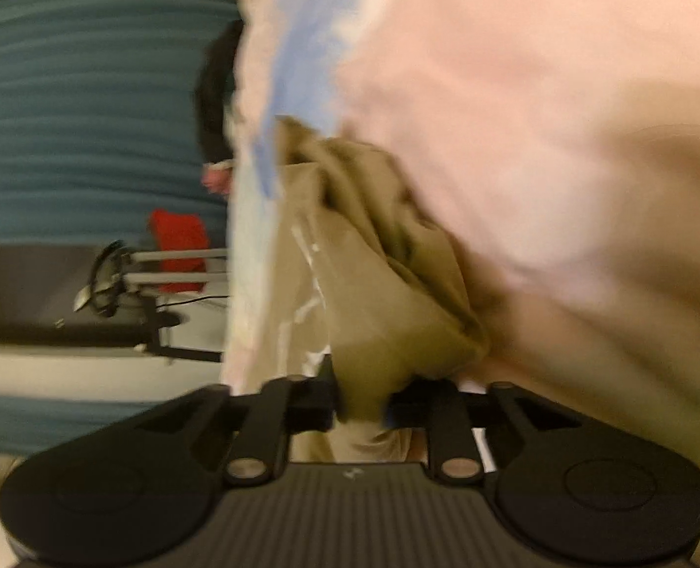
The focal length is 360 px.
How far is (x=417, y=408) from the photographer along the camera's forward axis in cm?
9.0

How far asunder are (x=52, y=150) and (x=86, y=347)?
3.563ft

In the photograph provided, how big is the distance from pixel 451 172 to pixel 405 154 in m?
0.034

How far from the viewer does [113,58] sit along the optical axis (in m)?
1.103

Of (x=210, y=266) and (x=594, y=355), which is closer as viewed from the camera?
(x=594, y=355)

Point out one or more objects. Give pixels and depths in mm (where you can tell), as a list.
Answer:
- garment (383, 286)
- stand (117, 276): 991 mm

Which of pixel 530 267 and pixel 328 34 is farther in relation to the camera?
pixel 328 34

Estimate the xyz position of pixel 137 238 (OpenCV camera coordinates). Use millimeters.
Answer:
(-939, -197, 1409)

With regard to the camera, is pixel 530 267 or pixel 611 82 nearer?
pixel 611 82

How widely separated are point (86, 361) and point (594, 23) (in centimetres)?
217.7

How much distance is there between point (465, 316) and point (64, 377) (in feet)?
7.249

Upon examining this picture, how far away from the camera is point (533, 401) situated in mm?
75

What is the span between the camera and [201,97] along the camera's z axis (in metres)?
1.029

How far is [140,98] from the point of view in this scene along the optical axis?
1.233m

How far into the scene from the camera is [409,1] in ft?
0.512

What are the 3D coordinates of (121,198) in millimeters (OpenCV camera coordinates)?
(-999, -368, 1335)

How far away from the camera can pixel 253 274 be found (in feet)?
1.679

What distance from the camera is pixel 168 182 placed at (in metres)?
1.417
